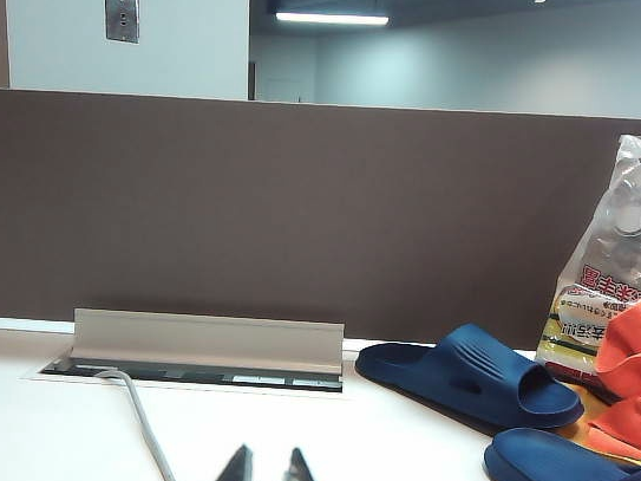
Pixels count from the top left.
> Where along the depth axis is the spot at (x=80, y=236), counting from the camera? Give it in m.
That's 0.763m.
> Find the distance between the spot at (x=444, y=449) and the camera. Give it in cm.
Roughly 52.2cm.
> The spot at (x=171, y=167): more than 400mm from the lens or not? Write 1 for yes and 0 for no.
1
